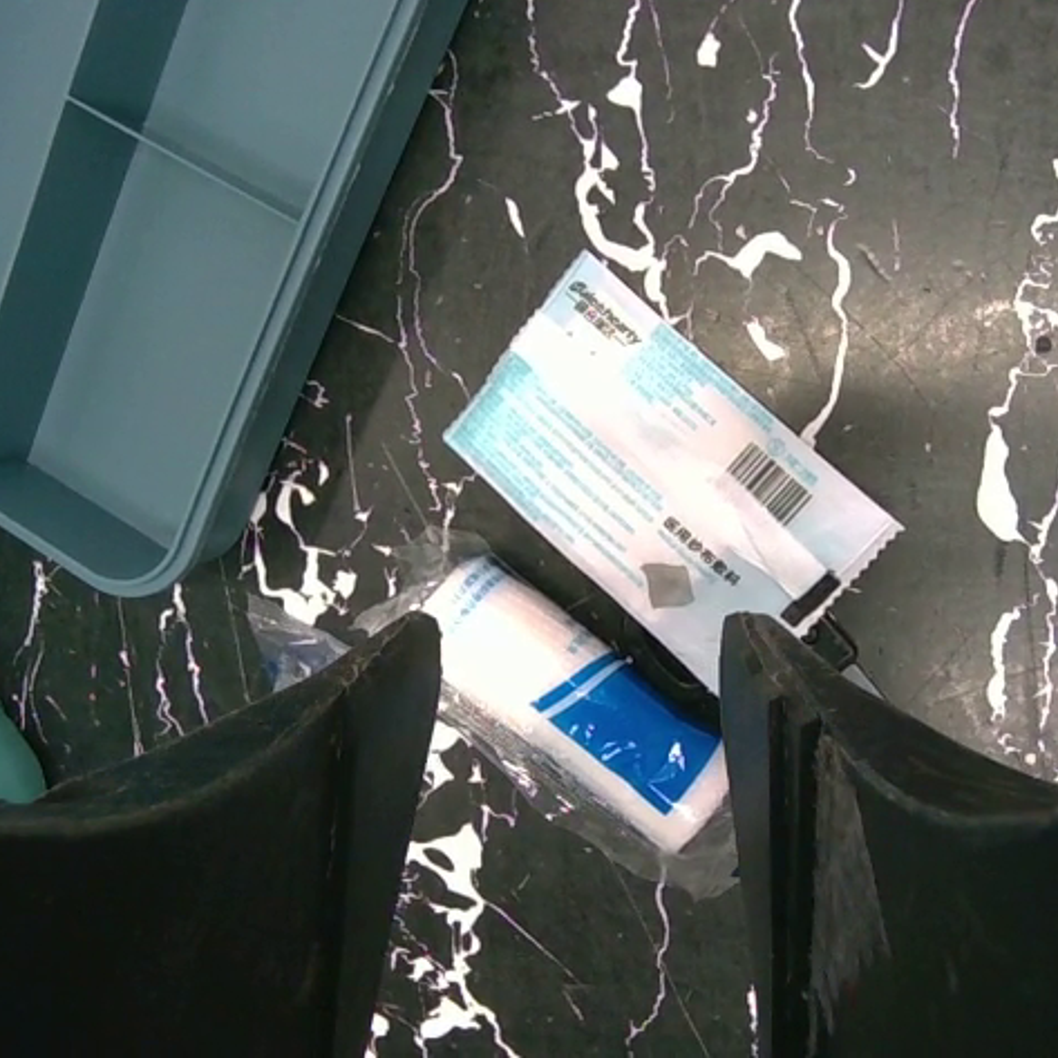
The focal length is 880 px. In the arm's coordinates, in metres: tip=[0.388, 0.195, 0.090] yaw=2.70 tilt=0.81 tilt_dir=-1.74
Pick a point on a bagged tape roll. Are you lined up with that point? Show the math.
Bagged tape roll: at (517, 656)
Where the gripper would land if lowered vertically: (656, 571)
Offset right in the image ≈ -0.030 m
Offset up in the image ≈ -0.019 m
Image right, in the arm's axes = (cos(yaw), sin(yaw)) = (cos(2.70), sin(2.70)) = (-0.904, 0.427)
Image up, in the arm's axes = (-sin(yaw), cos(yaw)) = (-0.427, -0.904)
Move = offset right · image right + offset up · image up = -0.030 · (-0.904, 0.427) + (-0.019) · (-0.427, -0.904) = (0.035, 0.004) m
New position = tip + move = (0.388, 0.195) + (0.035, 0.004) = (0.423, 0.199) m
Length of the move = √(0.035² + 0.004²) = 0.035 m
Lined up (within 0.02 m)? 0.035 ≥ 0.02, so no
